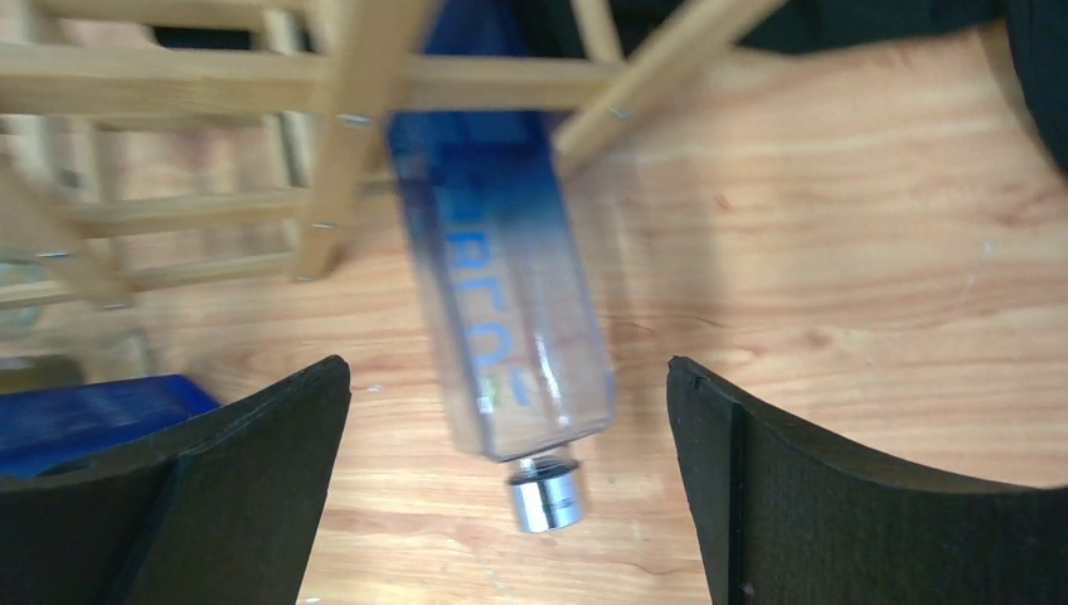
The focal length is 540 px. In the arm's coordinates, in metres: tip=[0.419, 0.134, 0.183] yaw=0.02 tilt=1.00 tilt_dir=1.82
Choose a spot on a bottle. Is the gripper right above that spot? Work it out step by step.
Bottle: at (524, 374)
Spot straight below the gripper: (583, 363)
Offset right in the image ~ -0.021 m
Offset up in the image ~ -0.005 m
Image right, in the arm's axes = (cos(yaw), sin(yaw)) = (cos(0.02), sin(0.02)) = (1.000, 0.020)
Image up, in the arm's axes = (-sin(yaw), cos(yaw)) = (-0.020, 1.000)
Move = offset right * image right + offset up * image up = -0.021 * (1.000, 0.020) + (-0.005) * (-0.020, 1.000) = (-0.021, -0.005) m
Target = tip + move = (0.419, 0.134) + (-0.021, -0.005) = (0.398, 0.129) m
Distance to move = sqrt((-0.021)**2 + (-0.005)**2) = 0.022 m
Lined up (within 0.02 m)? 0.022 >= 0.02, so no
